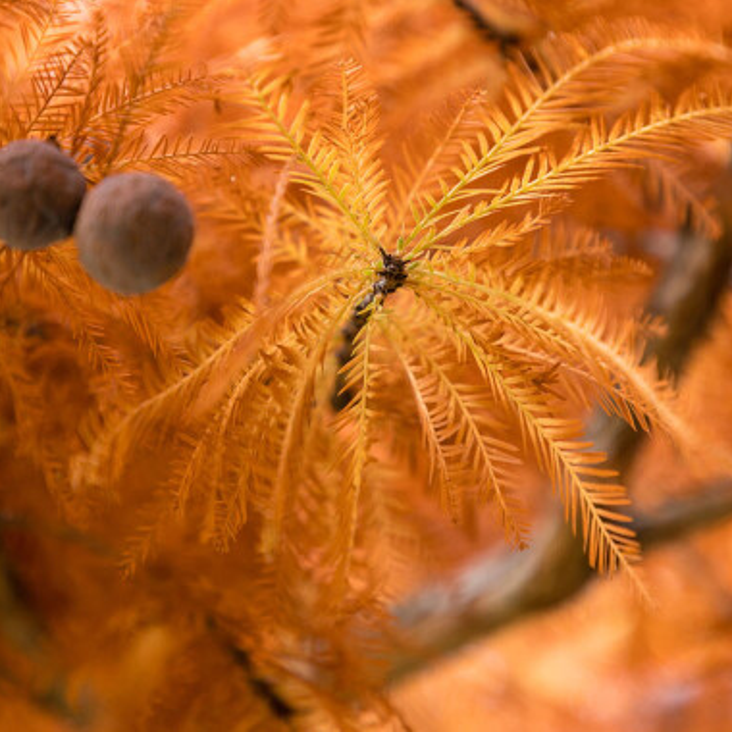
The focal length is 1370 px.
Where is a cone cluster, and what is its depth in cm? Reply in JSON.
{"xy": [97, 218], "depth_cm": 27.9}
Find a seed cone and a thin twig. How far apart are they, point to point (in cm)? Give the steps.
Seed cone: pixel (133, 232), depth ≈ 27.7 cm
Thin twig: pixel (255, 679), depth ≈ 37.0 cm
Offset across the image ≈ 12.0 cm
Depth offset = 37.0 − 27.7 = 9.3 cm
Straight-line distance = √(offset across the image² + depth offset²) = √(12.0² + 9.3²) = 15.2 cm
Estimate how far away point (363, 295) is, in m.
0.302
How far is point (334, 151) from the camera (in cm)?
30.3
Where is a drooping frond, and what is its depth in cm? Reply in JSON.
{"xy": [607, 155], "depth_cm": 30.1}
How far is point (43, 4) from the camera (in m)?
0.329
